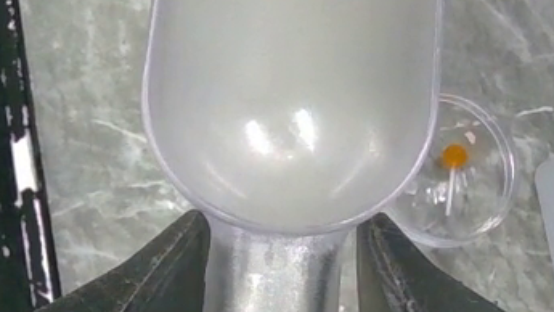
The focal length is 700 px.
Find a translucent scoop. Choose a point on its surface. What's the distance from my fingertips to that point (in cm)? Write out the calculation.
Where the fingertips would meet: pixel (284, 228), depth ≈ 14.9 cm
Translucent scoop: pixel (291, 74), depth ≈ 14.7 cm
Forward = object depth − fingertip depth = 14.7 − 14.9 = -0.2 cm
Right of the fingertips ≈ 0.2 cm
Down from the fingertips ≈ -3.2 cm
Total distance = √(forward² + right² + down²) = √((-0.2)² + 0.2² + (-3.2)²) = 3.2 cm
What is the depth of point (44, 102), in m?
0.39
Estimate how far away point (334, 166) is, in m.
0.14
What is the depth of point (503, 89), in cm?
45.3
